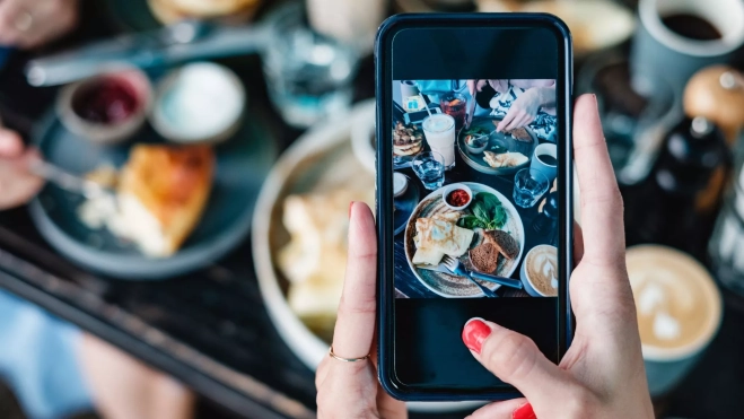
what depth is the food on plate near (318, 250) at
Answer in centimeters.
About 81.7 cm.
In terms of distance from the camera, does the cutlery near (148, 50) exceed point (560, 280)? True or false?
True.
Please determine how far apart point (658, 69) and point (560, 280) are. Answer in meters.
About 0.279 m.
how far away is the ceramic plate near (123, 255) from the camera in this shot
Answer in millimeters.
About 855 mm.
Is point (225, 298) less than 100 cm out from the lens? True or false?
True.
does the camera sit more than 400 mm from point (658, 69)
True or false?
True.
